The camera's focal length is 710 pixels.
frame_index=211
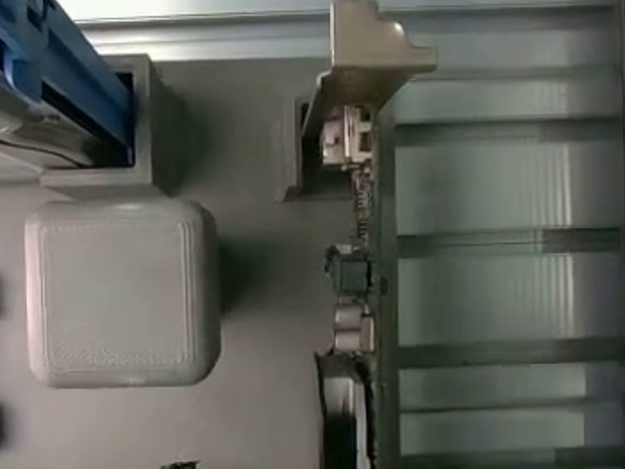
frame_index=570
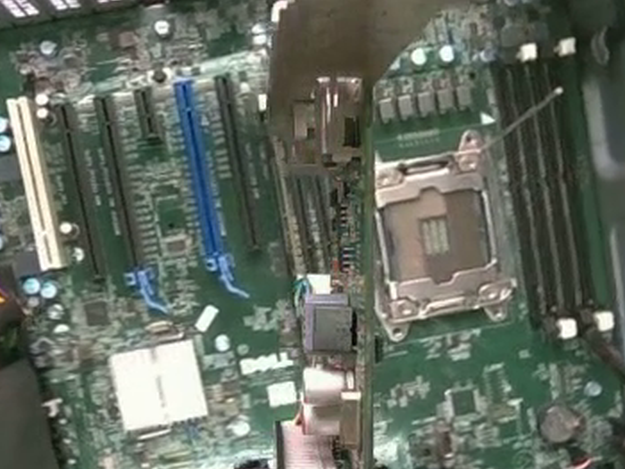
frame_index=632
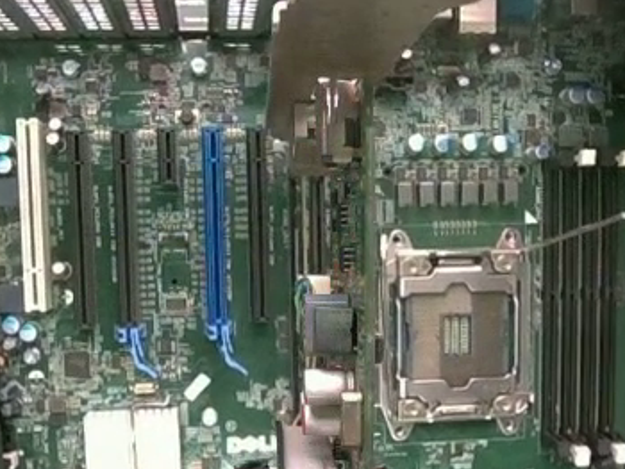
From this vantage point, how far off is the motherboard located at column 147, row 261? about 32.6 cm
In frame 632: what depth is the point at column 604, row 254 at about 35.6 cm
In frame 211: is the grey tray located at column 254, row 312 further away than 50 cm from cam no
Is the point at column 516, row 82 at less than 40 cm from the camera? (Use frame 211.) yes
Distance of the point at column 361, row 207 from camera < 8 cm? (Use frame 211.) no
